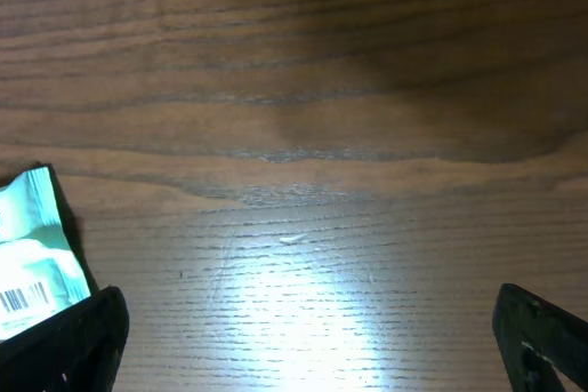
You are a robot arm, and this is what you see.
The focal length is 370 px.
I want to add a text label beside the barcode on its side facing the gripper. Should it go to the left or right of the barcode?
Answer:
Right
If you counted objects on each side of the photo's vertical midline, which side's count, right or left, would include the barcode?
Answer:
Left
